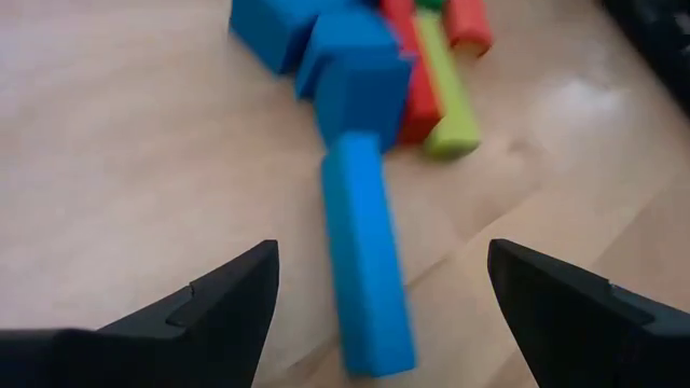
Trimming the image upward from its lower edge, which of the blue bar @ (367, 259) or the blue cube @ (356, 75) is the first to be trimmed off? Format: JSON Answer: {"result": "the blue bar"}
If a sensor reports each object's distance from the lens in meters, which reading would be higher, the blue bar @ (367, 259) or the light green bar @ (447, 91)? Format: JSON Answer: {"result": "the light green bar"}
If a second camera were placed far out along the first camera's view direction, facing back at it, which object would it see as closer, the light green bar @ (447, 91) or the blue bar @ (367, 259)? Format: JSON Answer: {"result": "the light green bar"}
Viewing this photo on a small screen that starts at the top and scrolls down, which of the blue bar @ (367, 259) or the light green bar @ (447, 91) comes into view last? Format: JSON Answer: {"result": "the blue bar"}
